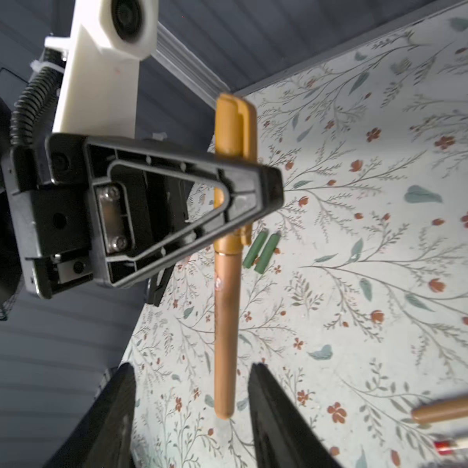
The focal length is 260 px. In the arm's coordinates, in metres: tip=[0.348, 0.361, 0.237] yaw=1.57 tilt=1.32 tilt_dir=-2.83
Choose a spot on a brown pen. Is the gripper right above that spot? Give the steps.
Brown pen: pixel (234, 112)
Spot straight below the gripper: (421, 430)
Gap right in the picture ≈ 0.055 m (as if seen from straight overhead; perspective puts the point's pixel left of the landing spot)
Gap up in the picture ≈ 0.066 m
Picture right, in the arm's axes = (cos(yaw), sin(yaw)) = (cos(1.57), sin(1.57)) = (0.001, 1.000)
Picture up, in the arm's axes = (-sin(yaw), cos(yaw)) = (-1.000, 0.001)
Move = gap right × picture right + gap up × picture up = 0.055 × (0.001, 1.000) + 0.066 × (-1.000, 0.001) = (-0.066, 0.055) m
Goal = tip + move = (0.348, 0.361) + (-0.066, 0.055) = (0.282, 0.416) m
Distance to move = √((-0.066)² + 0.055²) = 0.086 m
Lined up (within 0.02 m)? 0.086 ≥ 0.02, so no
